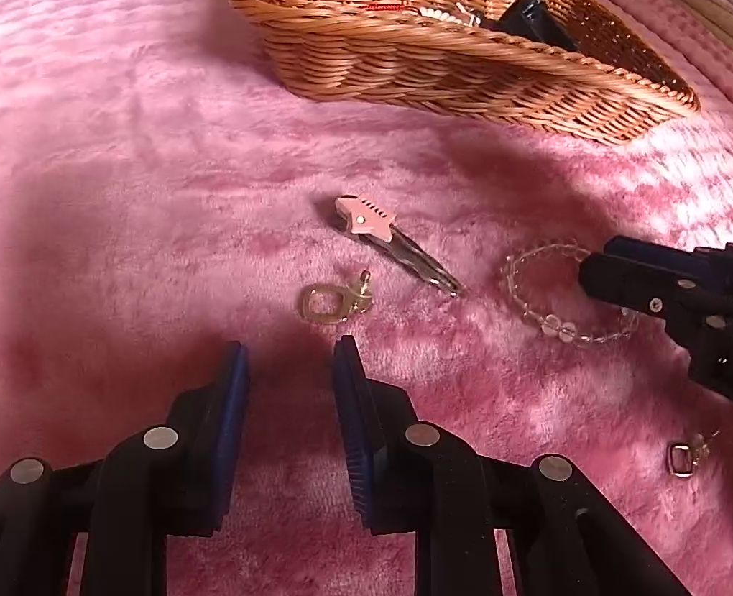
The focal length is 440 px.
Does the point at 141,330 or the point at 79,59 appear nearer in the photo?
the point at 141,330

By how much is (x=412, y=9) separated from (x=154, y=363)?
30.4 centimetres

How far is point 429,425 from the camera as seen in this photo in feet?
0.284

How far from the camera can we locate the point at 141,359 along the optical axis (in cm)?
11.7

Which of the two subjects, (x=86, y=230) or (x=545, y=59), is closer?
(x=86, y=230)

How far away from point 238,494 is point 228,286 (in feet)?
0.216

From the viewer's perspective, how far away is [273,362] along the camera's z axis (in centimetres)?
12.6

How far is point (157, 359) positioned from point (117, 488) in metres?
0.062

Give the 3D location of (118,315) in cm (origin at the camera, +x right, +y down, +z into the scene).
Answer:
(-7.6, 0.7, 12.2)

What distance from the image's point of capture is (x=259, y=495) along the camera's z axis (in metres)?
0.105

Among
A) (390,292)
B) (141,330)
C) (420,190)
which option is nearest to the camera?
(141,330)

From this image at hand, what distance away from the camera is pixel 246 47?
0.741 ft

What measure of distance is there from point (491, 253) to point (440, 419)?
74mm

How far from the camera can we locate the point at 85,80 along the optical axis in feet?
0.605

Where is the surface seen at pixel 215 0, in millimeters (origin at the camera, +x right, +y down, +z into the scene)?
(-107, -223, 263)

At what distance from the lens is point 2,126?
0.154m

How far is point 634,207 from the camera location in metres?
0.214

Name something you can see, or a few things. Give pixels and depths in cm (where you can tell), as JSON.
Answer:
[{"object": "clear bead bracelet", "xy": [558, 294]}, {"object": "wicker basket", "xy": [443, 71], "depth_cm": 18.9}, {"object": "pink star hair clip", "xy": [381, 233], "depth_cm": 15.3}, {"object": "gold earring", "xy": [335, 301], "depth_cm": 14.3}]
